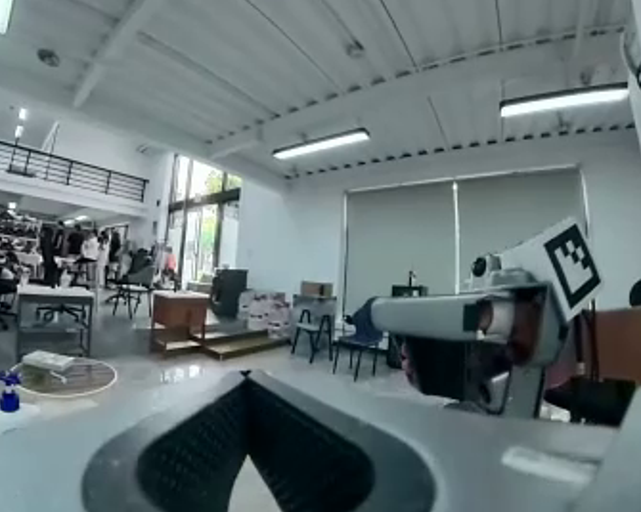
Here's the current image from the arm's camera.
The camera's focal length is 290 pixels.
2.6m — is point column 35, row 180 closer than that to the camera?
No
how far point column 437, row 109 from point column 192, row 323
Give it in m. Roughly is fine. Leave out the unit.
3.7
Quick sanity check: point column 110, row 381 more than 0.9m out from the camera?
Yes
Calculate the distance from point column 330, row 111 to point column 335, row 306. Give it in m. Roughly is fine. Leave out the unit.
2.7
Estimate depth: point column 335, row 306. Give it in m. Roughly is fine. Leave out the unit.
4.4
Estimate how far from the lens point column 330, row 111 is. Give it in m. Roughly is fine. Leave out the unit.
2.8
Is point column 192, row 323 out past 6.6m from the camera?
No
what is distance of point column 4, row 272 to the camera
Give it in m. Roughly is fine. Leave out the unit.
1.9
